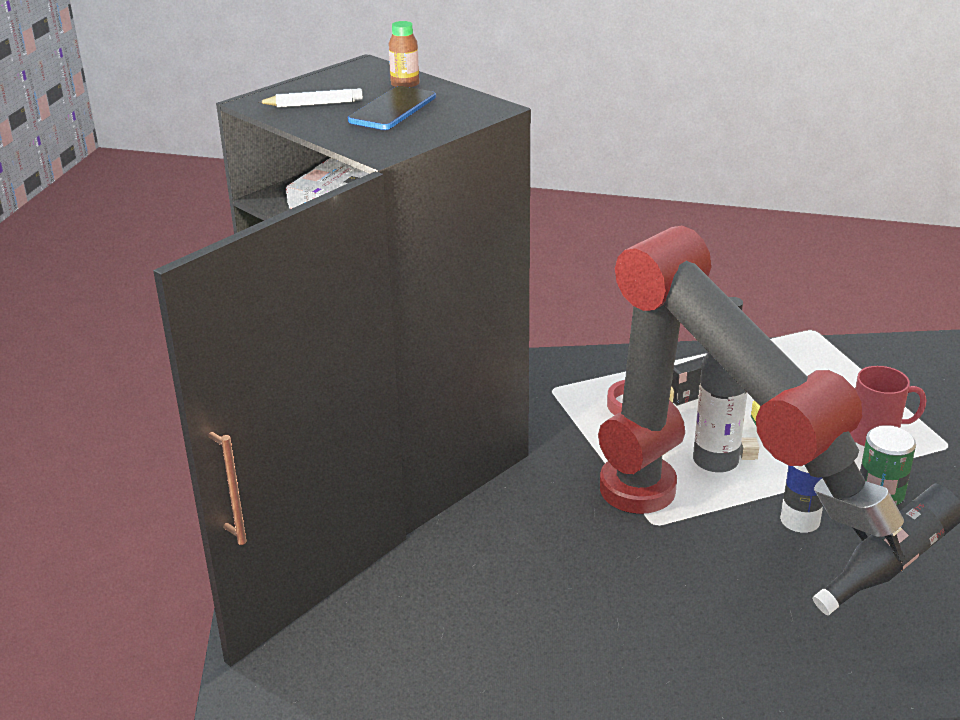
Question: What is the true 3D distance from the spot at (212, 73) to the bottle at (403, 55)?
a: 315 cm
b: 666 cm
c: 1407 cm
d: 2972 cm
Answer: a

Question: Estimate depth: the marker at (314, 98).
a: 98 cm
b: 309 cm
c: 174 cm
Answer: c

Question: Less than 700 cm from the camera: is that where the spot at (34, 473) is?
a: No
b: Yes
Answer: b

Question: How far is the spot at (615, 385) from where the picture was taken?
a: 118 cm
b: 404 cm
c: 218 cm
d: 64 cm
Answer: c

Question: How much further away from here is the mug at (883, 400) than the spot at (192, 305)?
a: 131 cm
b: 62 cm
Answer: b

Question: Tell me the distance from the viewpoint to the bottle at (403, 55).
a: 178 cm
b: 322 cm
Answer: a

